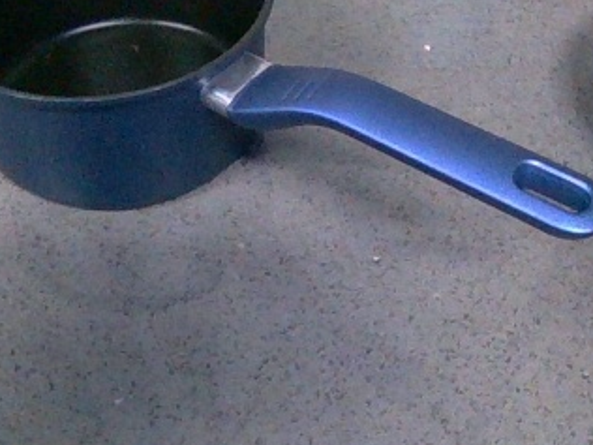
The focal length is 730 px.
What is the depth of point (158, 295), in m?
0.352
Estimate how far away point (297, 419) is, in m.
0.315
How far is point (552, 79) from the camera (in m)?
0.461
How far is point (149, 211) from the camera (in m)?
0.383
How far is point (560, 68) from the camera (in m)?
0.464
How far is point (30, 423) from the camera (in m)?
0.311
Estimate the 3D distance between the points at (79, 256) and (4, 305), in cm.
4.2
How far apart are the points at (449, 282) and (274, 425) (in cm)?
11.4
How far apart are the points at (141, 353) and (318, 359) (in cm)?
8.0
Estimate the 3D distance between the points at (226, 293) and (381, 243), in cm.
8.4
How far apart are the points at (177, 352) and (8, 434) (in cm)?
7.8
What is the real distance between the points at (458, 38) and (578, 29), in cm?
8.3
